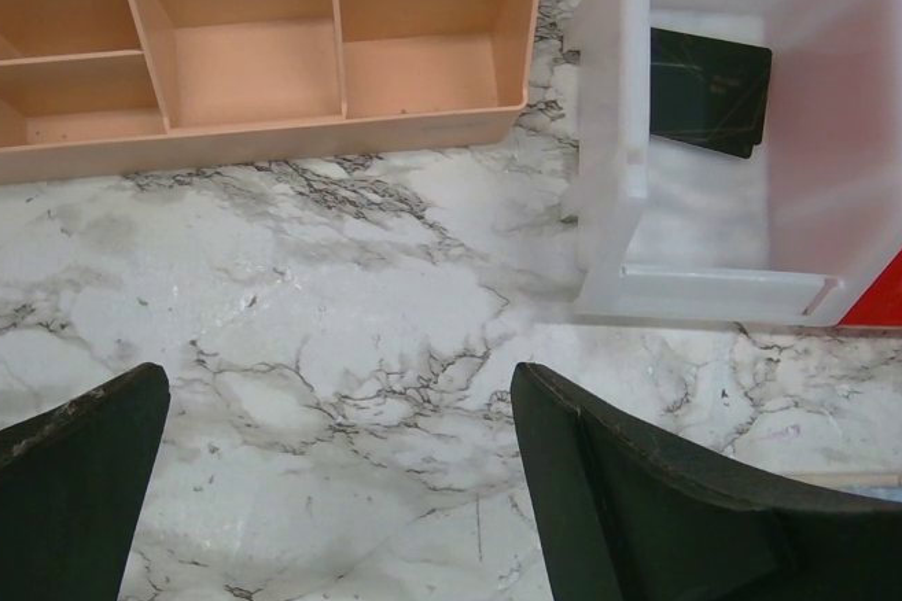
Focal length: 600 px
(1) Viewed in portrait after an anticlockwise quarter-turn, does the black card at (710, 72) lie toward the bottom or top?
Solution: Top
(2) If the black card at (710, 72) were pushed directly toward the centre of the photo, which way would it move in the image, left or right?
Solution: Left
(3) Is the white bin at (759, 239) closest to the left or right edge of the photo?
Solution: Right
